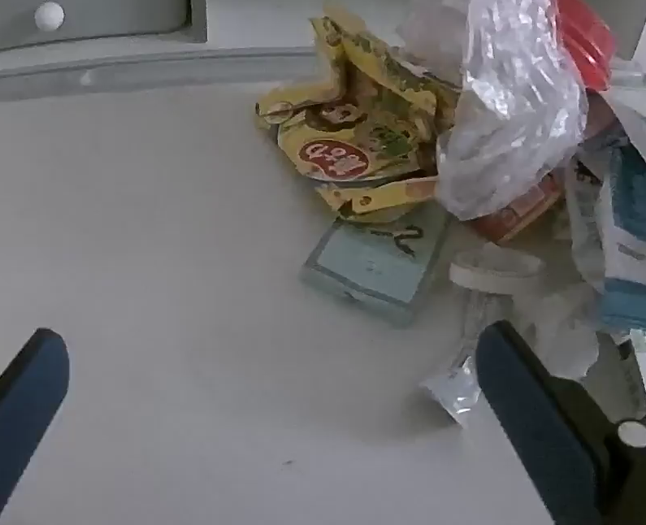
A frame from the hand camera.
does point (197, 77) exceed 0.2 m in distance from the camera yep
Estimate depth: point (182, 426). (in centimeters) 17.9 cm
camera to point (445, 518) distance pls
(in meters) 0.166 m
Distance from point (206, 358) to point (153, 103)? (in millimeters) 195 mm
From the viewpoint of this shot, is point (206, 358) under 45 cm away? yep
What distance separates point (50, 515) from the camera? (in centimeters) 14.5 cm
